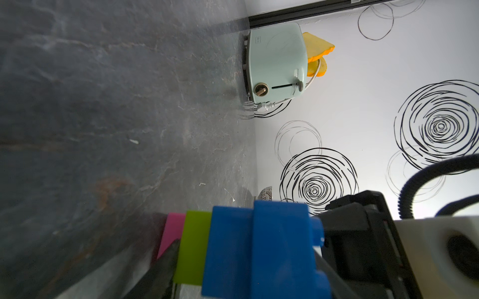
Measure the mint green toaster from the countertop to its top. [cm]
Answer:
15.1 cm
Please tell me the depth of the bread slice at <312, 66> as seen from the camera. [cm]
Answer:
49.7 cm
